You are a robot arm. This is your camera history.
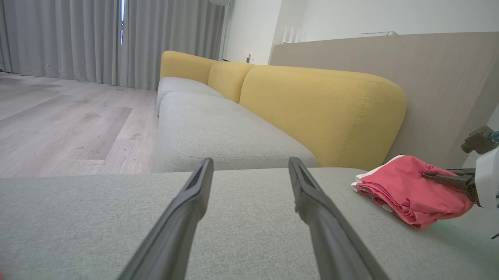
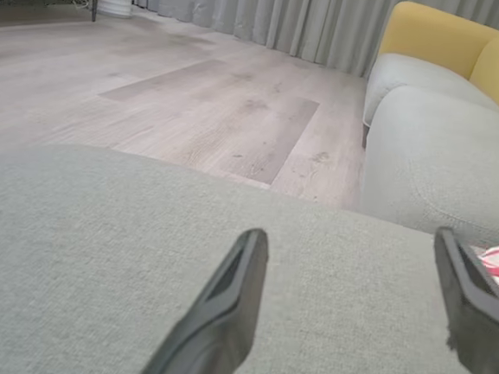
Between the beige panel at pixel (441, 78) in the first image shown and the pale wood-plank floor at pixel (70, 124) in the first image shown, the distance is 2.08 m.
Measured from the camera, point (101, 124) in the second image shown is 1.45 m away.
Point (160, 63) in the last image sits 2.29 m from the camera.
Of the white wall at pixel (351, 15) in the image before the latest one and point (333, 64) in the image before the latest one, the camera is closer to point (333, 64) in the image before the latest one.
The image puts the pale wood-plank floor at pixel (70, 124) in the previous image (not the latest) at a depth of 1.30 m.
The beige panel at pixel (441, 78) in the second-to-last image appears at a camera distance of 0.69 m.
